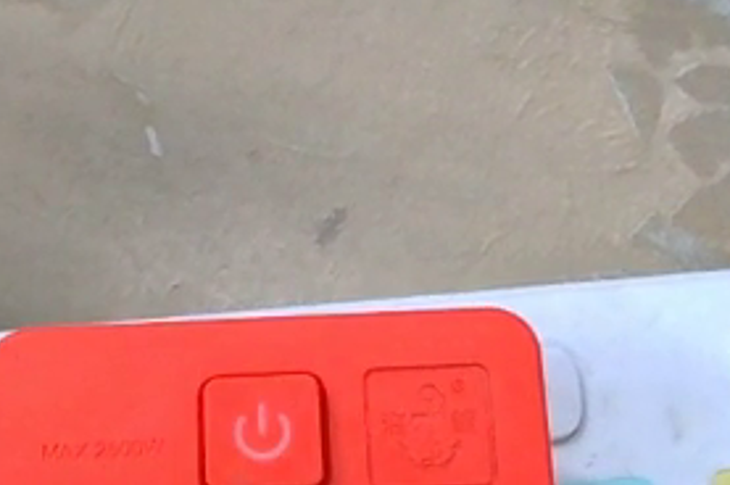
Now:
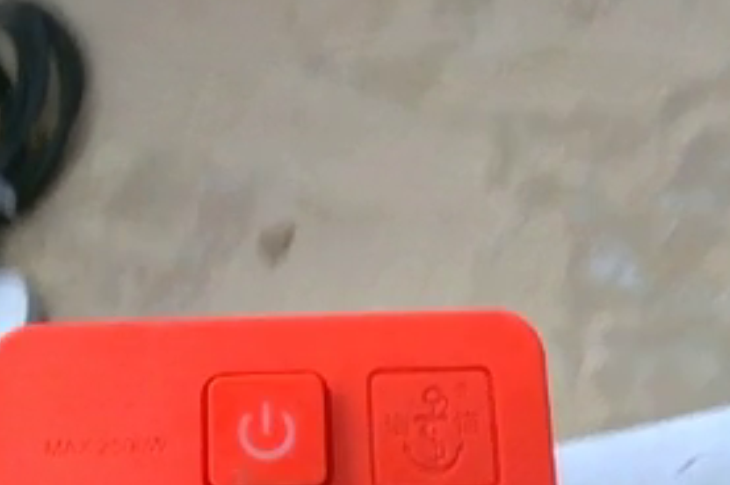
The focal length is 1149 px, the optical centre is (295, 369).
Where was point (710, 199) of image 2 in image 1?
out of view
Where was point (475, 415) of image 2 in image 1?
moved
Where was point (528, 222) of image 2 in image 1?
out of view
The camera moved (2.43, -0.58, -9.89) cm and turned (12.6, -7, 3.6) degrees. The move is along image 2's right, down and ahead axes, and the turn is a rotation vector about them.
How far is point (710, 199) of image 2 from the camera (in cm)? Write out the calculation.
In image 1: out of view, so can't triangulate
Depth by eye: about 37.5 cm
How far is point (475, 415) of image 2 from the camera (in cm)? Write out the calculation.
In image 1: it moved, so can't triangulate
Depth by eye: about 11.6 cm
